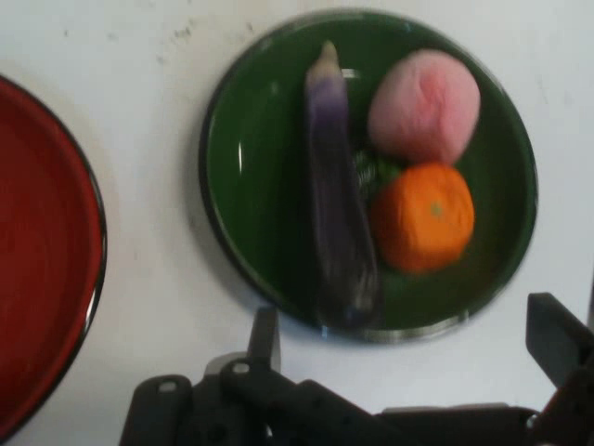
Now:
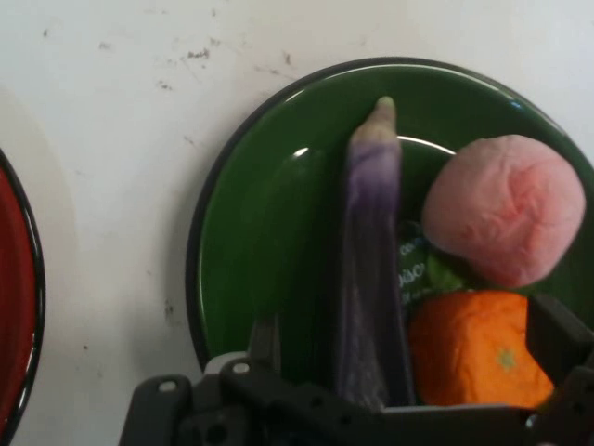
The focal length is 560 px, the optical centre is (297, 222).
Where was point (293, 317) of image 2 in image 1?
[283, 214]
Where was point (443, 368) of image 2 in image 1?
[393, 224]
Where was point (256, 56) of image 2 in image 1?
[226, 28]
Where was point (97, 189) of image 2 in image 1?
[123, 141]
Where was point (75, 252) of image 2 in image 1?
[115, 187]
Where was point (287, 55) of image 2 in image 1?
[249, 24]
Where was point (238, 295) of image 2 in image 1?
[239, 203]
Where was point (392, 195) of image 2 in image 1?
[342, 114]
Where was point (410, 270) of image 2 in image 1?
[366, 172]
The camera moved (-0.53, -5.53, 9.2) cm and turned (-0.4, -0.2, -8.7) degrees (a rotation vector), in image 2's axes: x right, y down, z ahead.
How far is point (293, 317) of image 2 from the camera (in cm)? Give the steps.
Match in image 1: (283, 214)
Lens distortion: small
Corrected for the turn = (283, 214) rotated by (0.4, 0.2, 8.7) degrees = (287, 208)
Disparity in y = 208 - 317 = -109 px
Pixels from centre = 208 - 222 = -14 px
Depth = (focal length * move down - pixels from centre * move ahead) / disparity = (560 * (-5.53) - (-14) * 9.2) / (-109) = (-3096.8 - (-128.8)) / (-109) = -2968 / (-109) = 27.2 cm
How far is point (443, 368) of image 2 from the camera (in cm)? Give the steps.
Match in image 1: (393, 224)
Lens distortion: small
Corrected for the turn = (393, 224) rotated by (0.4, 0.2, 8.7) degrees = (394, 235)
Disparity in y = 235 - 368 = -133 px
Pixels from centre = 235 - 222 = 13 px
Depth = (focal length * move down - pixels from centre * move ahead) / disparity = (560 * (-5.53) - 13 * 9.2) / (-133) = (-3096.8 - 119.6) / (-133) = -3216.4 / (-133) = 24.2 cm
